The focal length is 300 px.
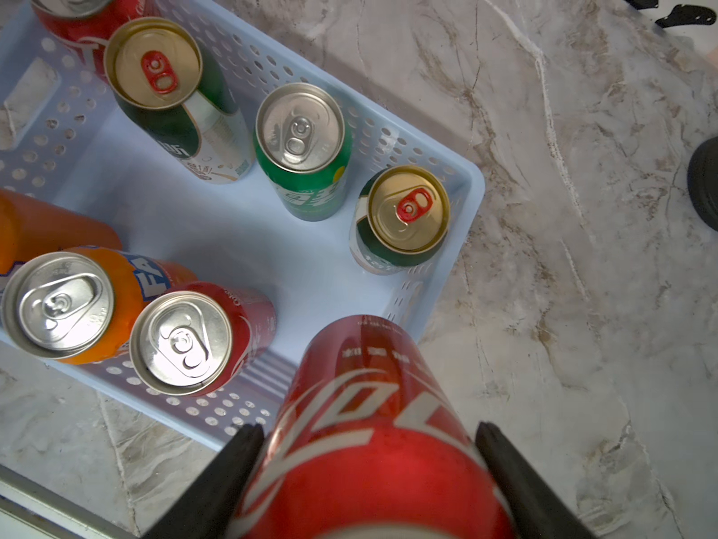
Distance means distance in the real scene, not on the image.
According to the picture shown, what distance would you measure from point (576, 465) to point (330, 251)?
1.080 ft

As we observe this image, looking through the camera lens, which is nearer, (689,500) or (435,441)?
(435,441)

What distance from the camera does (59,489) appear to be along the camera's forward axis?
27.0 centimetres

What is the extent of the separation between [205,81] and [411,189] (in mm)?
142

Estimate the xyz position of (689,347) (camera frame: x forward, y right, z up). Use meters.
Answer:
(0.327, 0.376, -0.082)

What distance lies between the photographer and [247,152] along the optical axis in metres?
0.27

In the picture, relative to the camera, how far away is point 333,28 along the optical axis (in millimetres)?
318

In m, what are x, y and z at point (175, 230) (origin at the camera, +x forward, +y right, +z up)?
(0.288, -0.170, 0.034)

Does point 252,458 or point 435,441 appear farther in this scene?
point 252,458

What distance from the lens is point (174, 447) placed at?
0.28 m

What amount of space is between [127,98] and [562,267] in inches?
15.52

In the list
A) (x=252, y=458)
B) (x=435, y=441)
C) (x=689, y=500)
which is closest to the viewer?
(x=435, y=441)

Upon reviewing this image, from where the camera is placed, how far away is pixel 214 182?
11.13 inches

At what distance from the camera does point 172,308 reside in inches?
6.97

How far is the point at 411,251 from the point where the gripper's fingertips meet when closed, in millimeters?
118

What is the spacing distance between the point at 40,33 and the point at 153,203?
123mm

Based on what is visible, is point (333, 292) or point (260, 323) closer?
point (260, 323)

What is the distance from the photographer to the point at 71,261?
175 millimetres

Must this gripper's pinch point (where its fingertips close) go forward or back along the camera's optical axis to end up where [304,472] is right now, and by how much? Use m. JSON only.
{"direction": "back", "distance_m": 0.036}

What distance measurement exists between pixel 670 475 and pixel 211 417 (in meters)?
0.47

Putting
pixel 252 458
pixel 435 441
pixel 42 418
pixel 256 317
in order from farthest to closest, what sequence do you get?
1. pixel 42 418
2. pixel 256 317
3. pixel 252 458
4. pixel 435 441

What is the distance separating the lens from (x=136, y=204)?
0.941 feet

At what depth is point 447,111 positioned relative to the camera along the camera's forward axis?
321 millimetres

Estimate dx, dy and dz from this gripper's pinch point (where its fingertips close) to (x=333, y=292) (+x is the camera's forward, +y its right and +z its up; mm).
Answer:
(201, -29, 30)

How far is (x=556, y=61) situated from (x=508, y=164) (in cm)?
13.2

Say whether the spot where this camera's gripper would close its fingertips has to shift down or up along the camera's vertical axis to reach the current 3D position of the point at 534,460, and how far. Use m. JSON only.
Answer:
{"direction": "down", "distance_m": 0.132}

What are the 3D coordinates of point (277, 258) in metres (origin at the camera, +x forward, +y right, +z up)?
(0.294, -0.078, 0.011)
